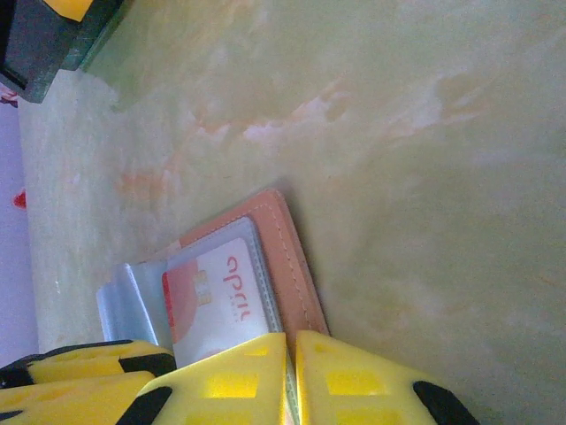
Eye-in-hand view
How far off is point <244, 37> from whoever took this picture? I need it in inches.
=> 4.4
Between point <171, 99> and point <500, 244>, what's closest to the camera?
=> point <500, 244>
Report the depth value at point <314, 220>. I need it in inches.
=> 3.7
